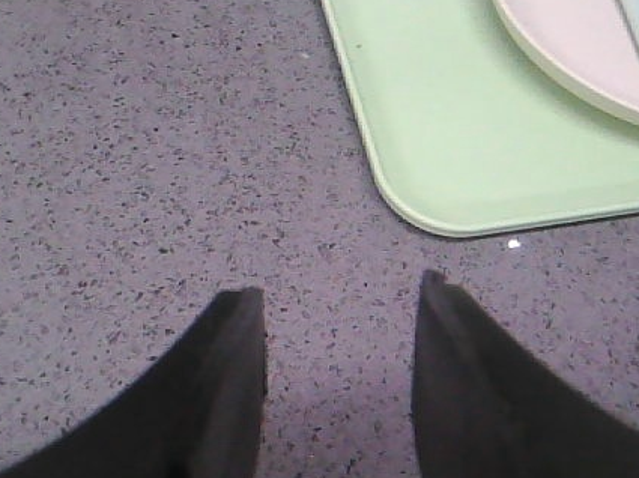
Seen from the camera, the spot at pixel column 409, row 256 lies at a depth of 12.0 inches.
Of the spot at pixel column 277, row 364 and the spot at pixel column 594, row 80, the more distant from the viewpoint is the spot at pixel column 594, row 80.
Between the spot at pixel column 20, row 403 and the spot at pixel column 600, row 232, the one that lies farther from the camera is the spot at pixel column 600, row 232.
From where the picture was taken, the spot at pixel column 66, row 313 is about 11.0 inches away.
